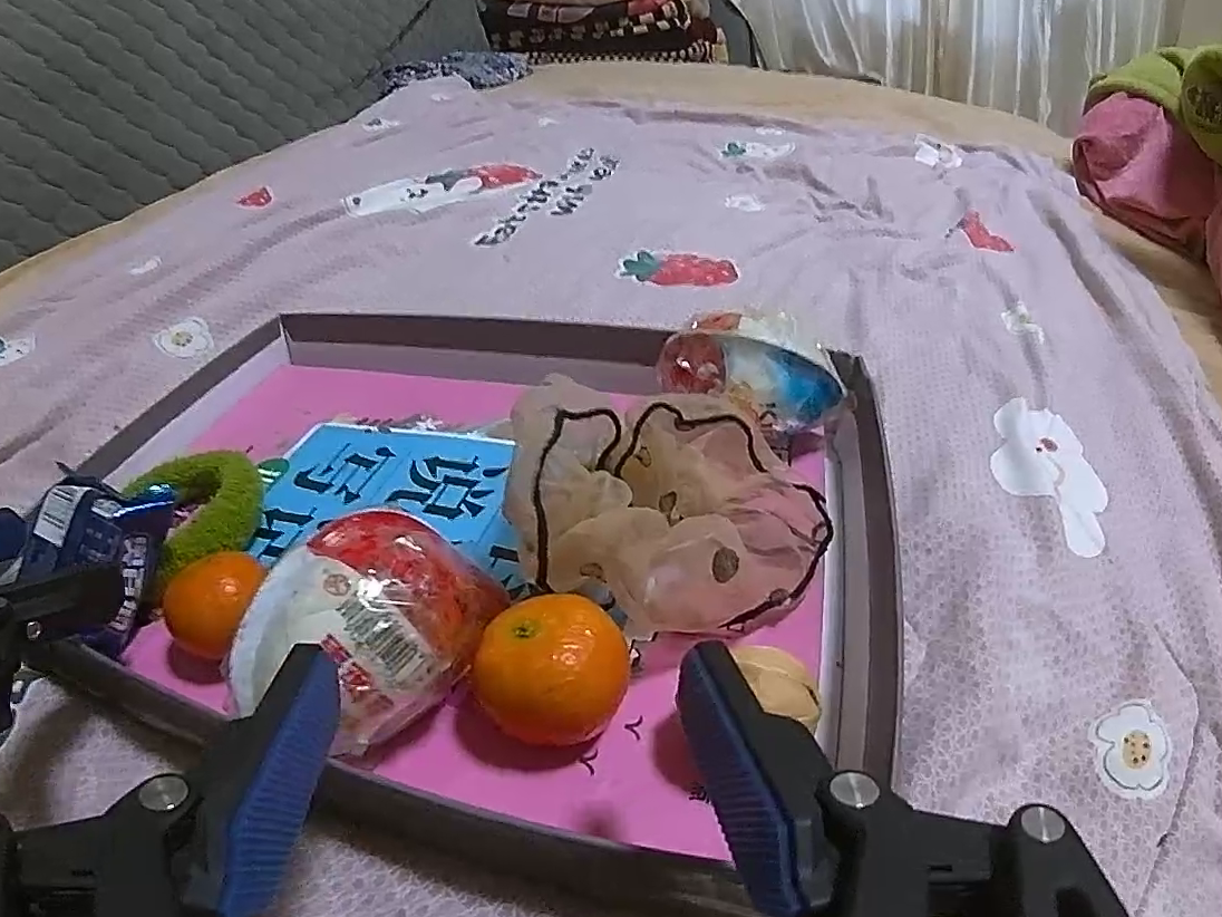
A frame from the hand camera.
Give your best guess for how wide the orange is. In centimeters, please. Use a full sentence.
A gripper closing on the orange needs an opening of about 3.7 centimeters.
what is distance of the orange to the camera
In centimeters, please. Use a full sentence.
The camera is separated from the orange by 15.3 centimeters.
